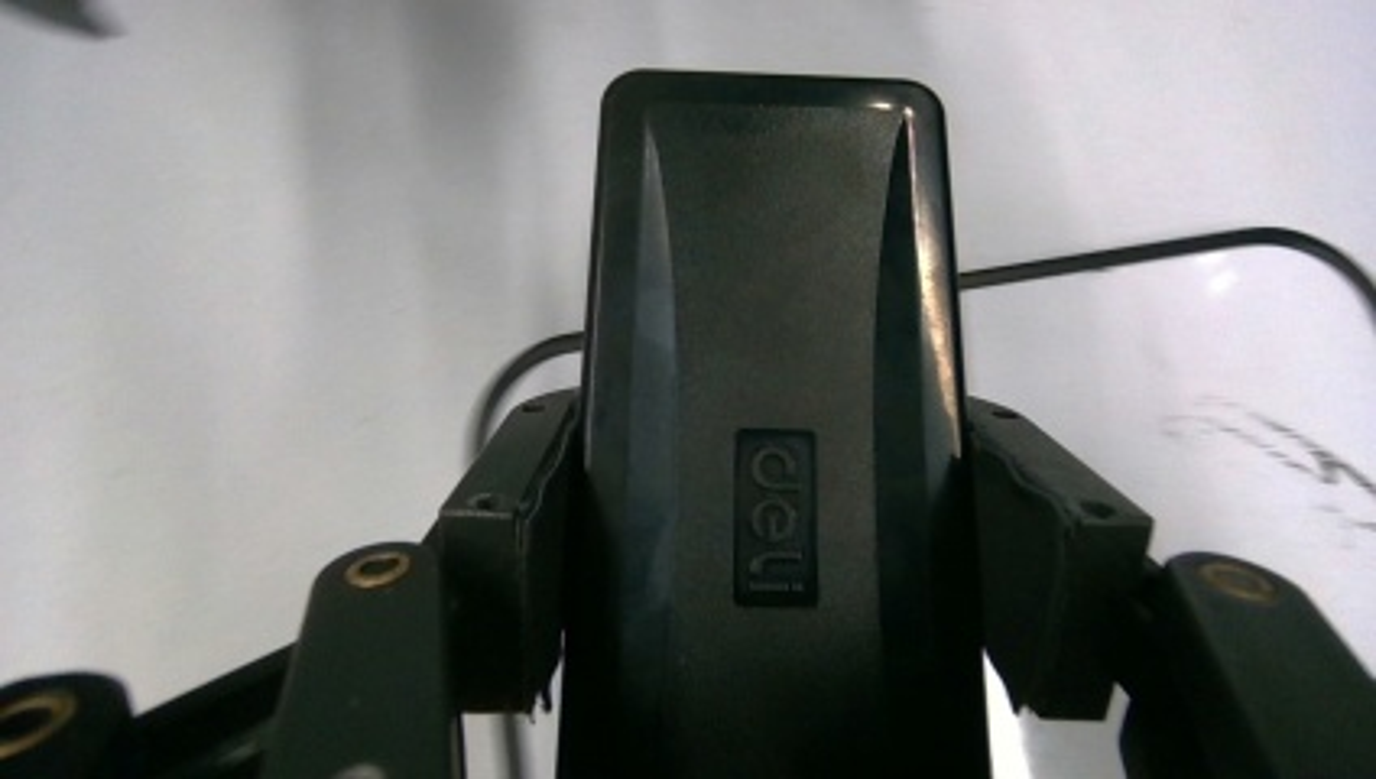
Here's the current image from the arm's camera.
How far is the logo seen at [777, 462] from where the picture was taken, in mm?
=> about 78 millimetres
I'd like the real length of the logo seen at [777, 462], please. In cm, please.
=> about 1.8 centimetres
